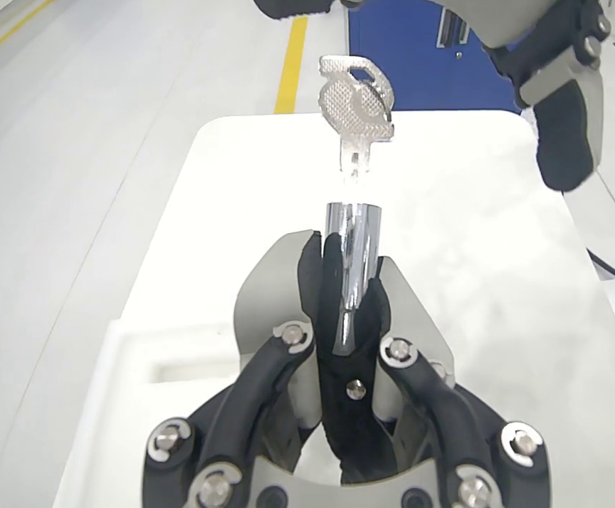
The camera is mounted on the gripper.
* **point 29,172/point 114,65 farther from lens:** point 114,65
* **the key seen at 356,106/point 445,217 farther from lens:** point 445,217
* **the lock seen at 354,238/point 166,87 farther from lens:** point 166,87
* **point 577,159/point 109,140 farther from lens:** point 109,140
* **measured depth of point 484,307 (cm):** 38.2
